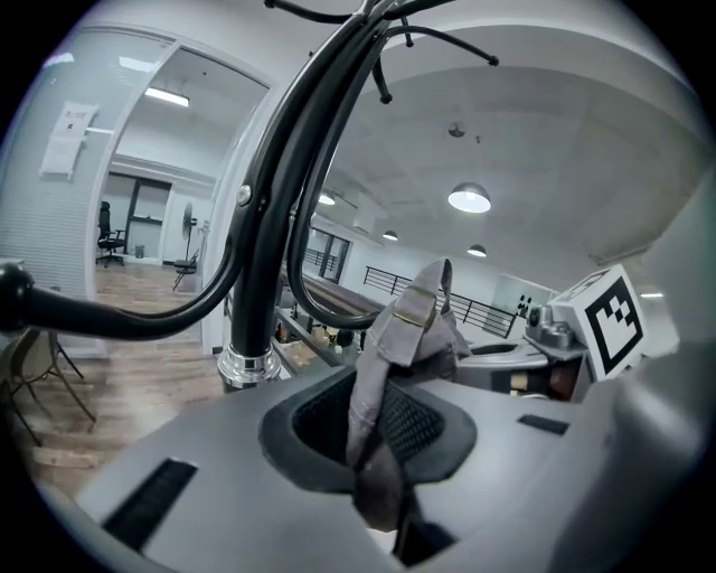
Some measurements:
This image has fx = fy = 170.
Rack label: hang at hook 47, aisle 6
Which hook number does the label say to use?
The label says to use hook 47.
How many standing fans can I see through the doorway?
There is one standing fan through the doorway.
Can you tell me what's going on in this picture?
It's a fisheye view of a bright indoor space, with a black rack with curved arms, a greyish piece of fabric over a grey surface with a dark recess, a patterned cube, and a doorway to a room with a chair and a fan.
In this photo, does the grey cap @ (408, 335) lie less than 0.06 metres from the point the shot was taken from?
no
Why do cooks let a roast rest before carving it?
Resting helps the meat hold on to more of its juices when it's sliced.
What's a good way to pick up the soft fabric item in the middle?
Pinch a fold of the fabric gently and lift it slowly so it doesn't snag on anything nearby.
